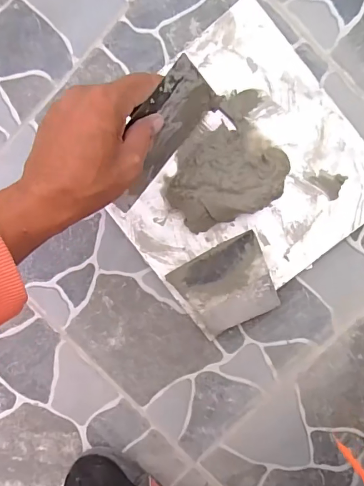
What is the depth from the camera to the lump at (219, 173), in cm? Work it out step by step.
Edges: (187, 227), (282, 150)
Real span parallel to the image plane ~ 12.4 cm
Span in pixels = sqrt((282 - 187)**2 + (227 - 150)**2) = 122 px
Focal length ~ 410 px
Distance from the camera = focal length * real span / span in pixels = 410 * 12.4 / 122 = 41.7 cm
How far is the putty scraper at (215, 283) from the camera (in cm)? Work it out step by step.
Edges: (167, 281), (258, 240)
Real span parallel to the image plane ~ 10.3 cm
Span in pixels = sqrt((258 - 167)**2 + (281 - 240)**2) = 100 px
Distance from the camera = focal length * real span / span in pixels = 410 * 10.3 / 100 = 42.2 cm
